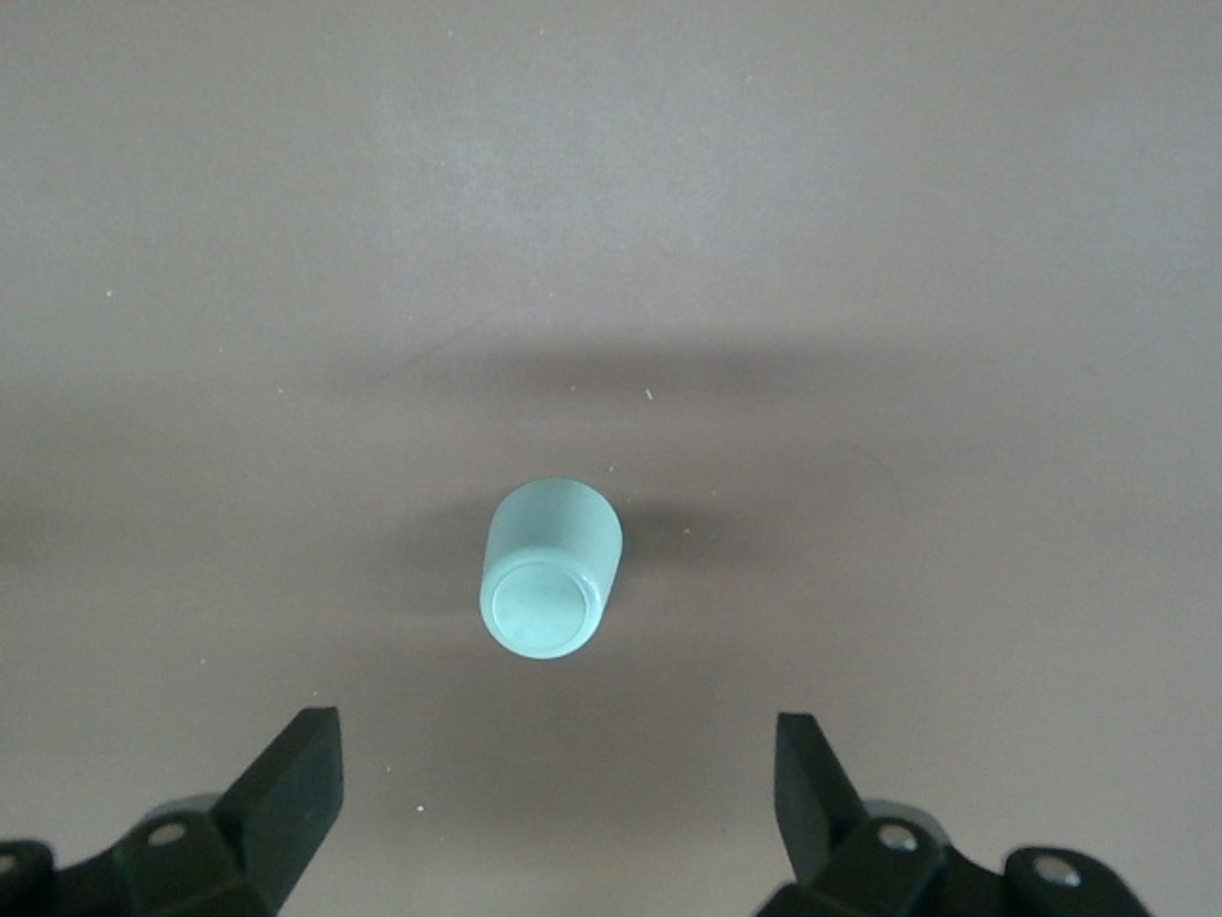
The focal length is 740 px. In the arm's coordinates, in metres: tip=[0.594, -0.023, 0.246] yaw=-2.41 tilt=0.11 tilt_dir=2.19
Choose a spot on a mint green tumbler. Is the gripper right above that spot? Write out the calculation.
Mint green tumbler: at (554, 533)
Where the gripper would land: (597, 468)
Offset right in the picture ≈ -0.019 m
Offset up in the picture ≈ -0.018 m
Picture right, in the arm's axes = (cos(yaw), sin(yaw)) = (cos(-2.41), sin(-2.41)) = (-0.744, -0.668)
Picture up, in the arm's axes = (-sin(yaw), cos(yaw)) = (0.668, -0.744)
Move = offset right · picture right + offset up · picture up = -0.019 · (-0.744, -0.668) + (-0.018) · (0.668, -0.744) = (0.002, 0.026) m
Goal = tip + move = (0.594, -0.023) + (0.002, 0.026) = (0.596, 0.003) m
Distance to move = √(0.002² + 0.026²) = 0.026 m
Lined up (within 0.02 m)? 0.026 ≥ 0.02, so no
